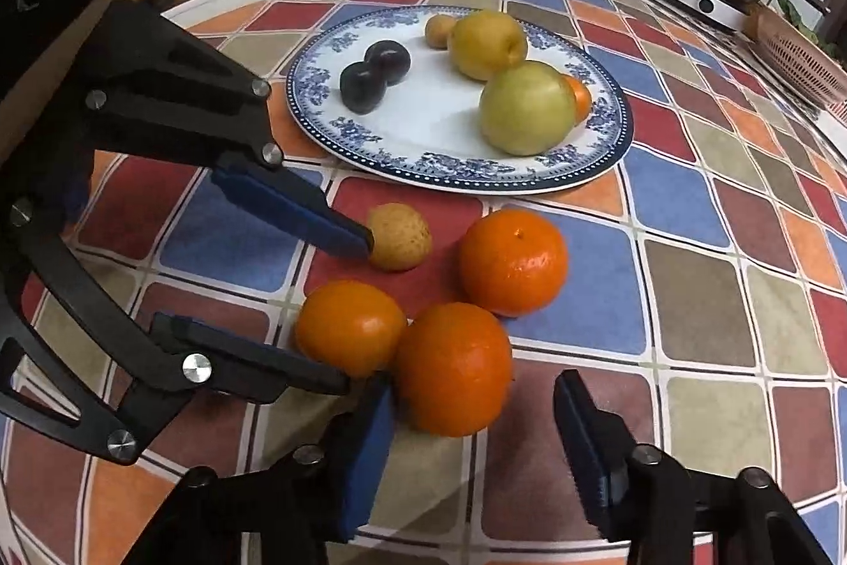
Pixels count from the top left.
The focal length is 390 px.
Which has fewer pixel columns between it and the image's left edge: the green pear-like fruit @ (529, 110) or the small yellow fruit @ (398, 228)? The small yellow fruit.
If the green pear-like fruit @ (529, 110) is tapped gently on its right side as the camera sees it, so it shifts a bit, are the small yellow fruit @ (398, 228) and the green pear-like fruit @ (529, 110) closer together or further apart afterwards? Closer together.
